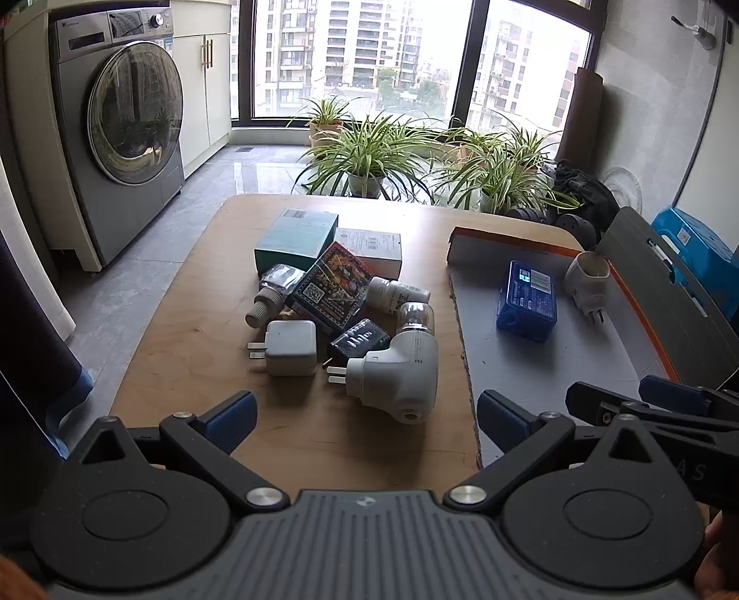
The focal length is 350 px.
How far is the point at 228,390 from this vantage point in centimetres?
25.4

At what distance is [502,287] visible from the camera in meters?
0.36

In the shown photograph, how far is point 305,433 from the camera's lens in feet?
0.78

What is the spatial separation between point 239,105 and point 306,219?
1.73 metres

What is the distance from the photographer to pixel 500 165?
3.677 feet

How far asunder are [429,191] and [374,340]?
1058mm

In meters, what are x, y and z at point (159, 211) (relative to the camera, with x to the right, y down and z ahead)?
(-0.783, -0.393, 1.077)

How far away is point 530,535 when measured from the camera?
0.05m

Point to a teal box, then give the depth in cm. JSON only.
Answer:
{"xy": [297, 240], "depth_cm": 35.1}

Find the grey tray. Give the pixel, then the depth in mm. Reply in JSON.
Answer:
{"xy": [545, 369], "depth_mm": 295}

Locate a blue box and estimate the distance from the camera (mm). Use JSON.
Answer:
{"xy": [526, 300], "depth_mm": 312}

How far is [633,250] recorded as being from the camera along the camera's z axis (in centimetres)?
70.8

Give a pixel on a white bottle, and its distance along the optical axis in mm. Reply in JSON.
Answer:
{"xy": [397, 293], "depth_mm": 309}

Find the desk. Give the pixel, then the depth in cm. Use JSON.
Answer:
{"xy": [194, 333], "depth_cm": 29.0}

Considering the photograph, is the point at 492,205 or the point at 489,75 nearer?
the point at 492,205

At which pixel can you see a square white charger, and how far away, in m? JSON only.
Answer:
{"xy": [292, 347], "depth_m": 0.257}

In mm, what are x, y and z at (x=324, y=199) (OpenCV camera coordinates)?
(-65, -172, 486)

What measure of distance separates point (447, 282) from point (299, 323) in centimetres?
18.1

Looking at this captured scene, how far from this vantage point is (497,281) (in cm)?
38.1

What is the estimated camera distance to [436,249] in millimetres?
418

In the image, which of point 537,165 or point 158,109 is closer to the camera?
point 158,109

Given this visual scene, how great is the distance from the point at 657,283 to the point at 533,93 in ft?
4.69

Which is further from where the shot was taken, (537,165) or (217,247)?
(537,165)
